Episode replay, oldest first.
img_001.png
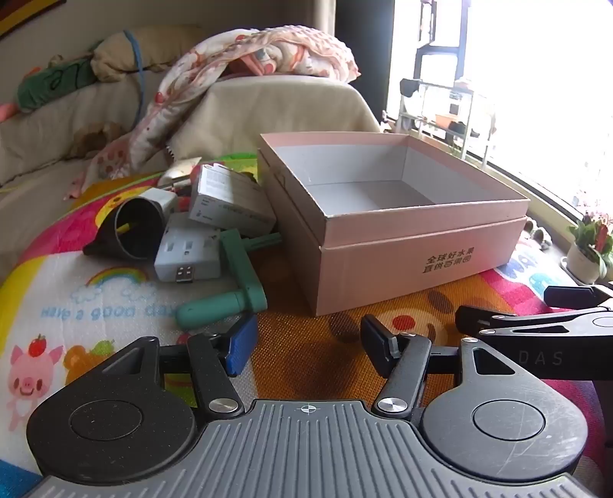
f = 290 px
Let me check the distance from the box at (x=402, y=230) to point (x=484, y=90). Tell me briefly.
Around 221.3 centimetres.
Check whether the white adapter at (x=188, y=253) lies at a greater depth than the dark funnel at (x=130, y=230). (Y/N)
N
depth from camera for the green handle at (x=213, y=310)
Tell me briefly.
16.1 centimetres, roughly.
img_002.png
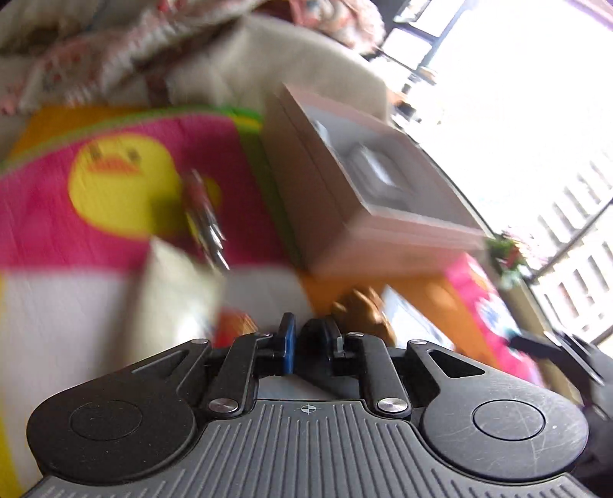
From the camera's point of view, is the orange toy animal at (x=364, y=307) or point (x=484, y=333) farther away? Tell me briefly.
The farther one is point (x=484, y=333).
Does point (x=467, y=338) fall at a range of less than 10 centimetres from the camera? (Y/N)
N
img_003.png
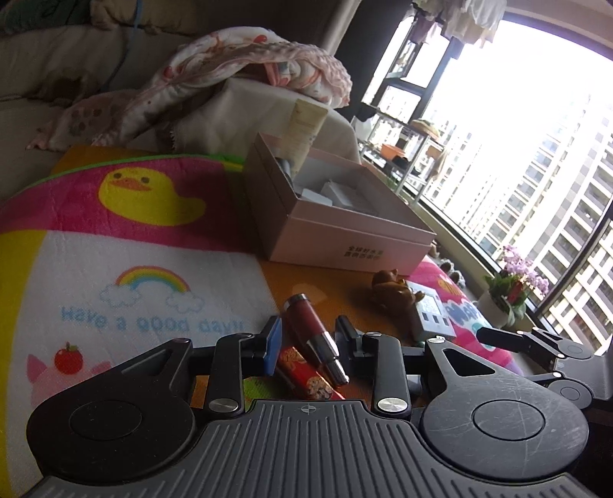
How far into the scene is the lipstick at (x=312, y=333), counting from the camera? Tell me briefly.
Roughly 19.5 centimetres from the viewpoint.
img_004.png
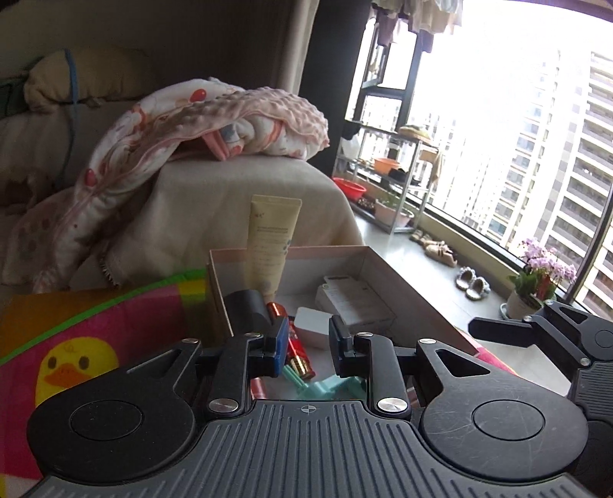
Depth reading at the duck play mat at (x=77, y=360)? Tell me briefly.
18.3 centimetres, roughly.
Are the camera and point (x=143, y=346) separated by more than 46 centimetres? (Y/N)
N
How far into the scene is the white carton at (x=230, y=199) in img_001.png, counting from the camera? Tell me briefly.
Maybe 21.3 centimetres.
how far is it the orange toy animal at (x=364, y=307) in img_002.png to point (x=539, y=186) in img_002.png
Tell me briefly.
Best guess: 233.5 centimetres.
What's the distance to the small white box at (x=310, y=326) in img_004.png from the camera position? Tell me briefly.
Somewhere near 27.7 centimetres.
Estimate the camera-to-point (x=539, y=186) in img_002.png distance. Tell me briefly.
Close to 160.9 centimetres.
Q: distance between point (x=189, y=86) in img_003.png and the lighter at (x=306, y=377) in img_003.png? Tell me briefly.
My estimate is 44.6 centimetres.
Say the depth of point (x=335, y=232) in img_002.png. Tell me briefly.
Its depth is about 18.7 centimetres.
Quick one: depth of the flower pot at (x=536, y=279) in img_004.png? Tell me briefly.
Maybe 123.7 centimetres.
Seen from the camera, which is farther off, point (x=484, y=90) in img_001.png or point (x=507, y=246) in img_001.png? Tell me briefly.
That would be point (x=484, y=90) in img_001.png.
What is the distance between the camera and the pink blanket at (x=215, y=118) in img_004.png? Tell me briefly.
The depth is 30.3 centimetres.
